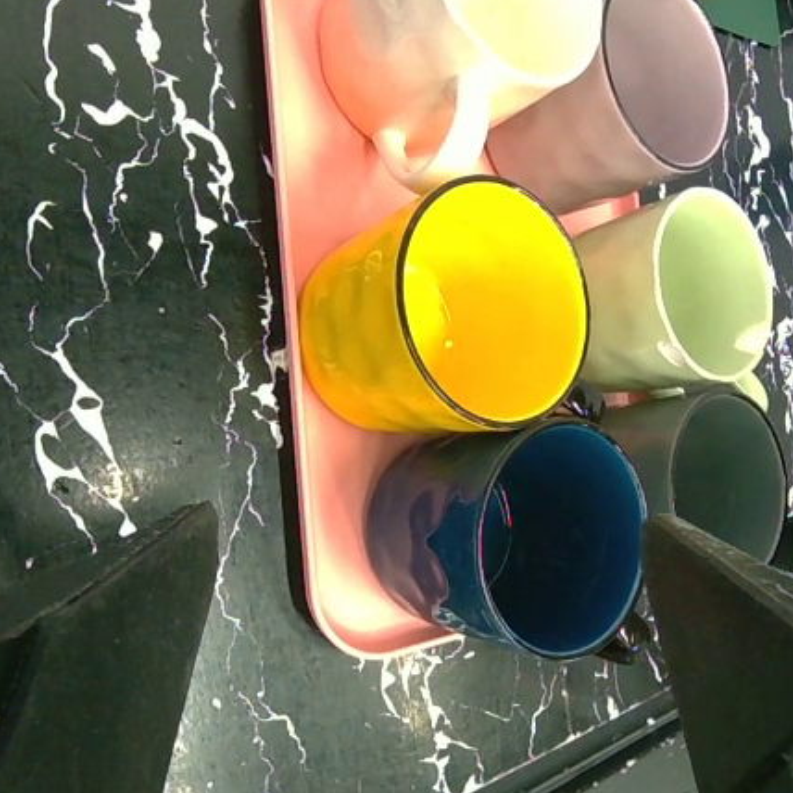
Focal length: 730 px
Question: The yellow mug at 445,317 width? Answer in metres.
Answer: About 0.110 m.

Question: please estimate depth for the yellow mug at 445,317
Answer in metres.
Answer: About 0.327 m.

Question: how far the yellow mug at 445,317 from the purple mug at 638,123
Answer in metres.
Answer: About 0.116 m.

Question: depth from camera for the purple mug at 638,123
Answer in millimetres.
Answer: About 303 mm.

